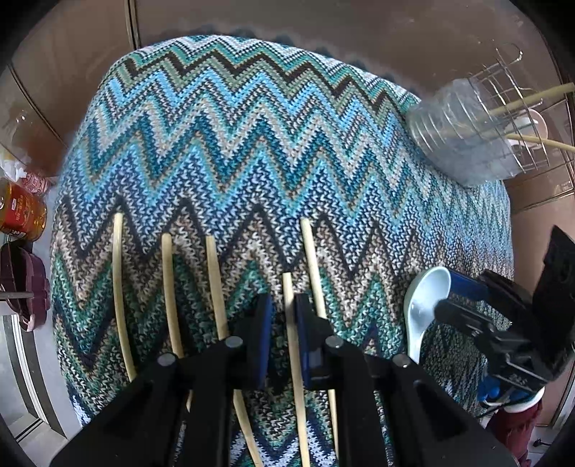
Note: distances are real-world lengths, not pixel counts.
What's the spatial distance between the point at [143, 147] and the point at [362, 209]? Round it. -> ~16 cm
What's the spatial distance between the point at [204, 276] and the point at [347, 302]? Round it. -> ~9 cm
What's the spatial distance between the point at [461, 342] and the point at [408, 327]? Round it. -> ~12 cm
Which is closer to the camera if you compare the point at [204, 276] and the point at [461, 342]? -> the point at [204, 276]
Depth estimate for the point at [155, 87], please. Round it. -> ~12 cm
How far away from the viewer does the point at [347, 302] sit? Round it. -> ~13 cm
